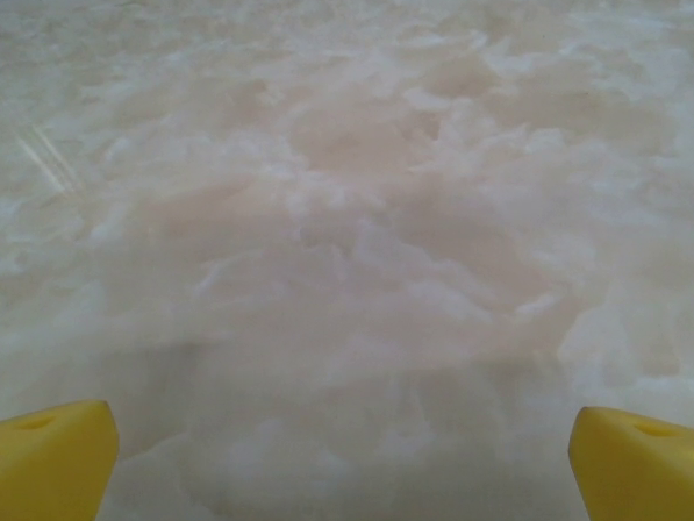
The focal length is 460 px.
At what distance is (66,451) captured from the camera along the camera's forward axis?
0.263 feet

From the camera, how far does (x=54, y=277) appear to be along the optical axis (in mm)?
182

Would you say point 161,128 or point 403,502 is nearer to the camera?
point 403,502

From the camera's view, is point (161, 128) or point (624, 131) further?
point (161, 128)

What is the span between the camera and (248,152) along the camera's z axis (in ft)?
0.711

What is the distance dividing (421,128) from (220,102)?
0.360 ft

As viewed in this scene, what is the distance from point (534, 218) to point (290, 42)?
0.610ft

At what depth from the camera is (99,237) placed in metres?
0.193

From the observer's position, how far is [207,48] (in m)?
0.282

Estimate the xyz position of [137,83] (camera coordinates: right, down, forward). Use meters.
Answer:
(-0.124, -0.105, 0.266)

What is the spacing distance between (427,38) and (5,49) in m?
0.291

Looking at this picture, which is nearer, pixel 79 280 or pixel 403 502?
pixel 403 502

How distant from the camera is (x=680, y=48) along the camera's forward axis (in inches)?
9.12

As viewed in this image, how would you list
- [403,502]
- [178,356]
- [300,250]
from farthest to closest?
1. [300,250]
2. [178,356]
3. [403,502]

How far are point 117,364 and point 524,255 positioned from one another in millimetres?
149

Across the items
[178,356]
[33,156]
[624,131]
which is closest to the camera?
[178,356]

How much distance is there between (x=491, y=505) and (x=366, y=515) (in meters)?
0.033

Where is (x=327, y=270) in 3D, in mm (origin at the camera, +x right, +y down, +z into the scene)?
(-7, 4, 171)

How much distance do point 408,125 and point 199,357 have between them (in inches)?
5.52

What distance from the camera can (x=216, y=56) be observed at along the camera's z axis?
275 millimetres

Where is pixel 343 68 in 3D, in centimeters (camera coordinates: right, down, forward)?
(-0.2, -10.6, 25.2)

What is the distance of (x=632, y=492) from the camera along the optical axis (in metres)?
0.077

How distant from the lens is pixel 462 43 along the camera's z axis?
255 millimetres
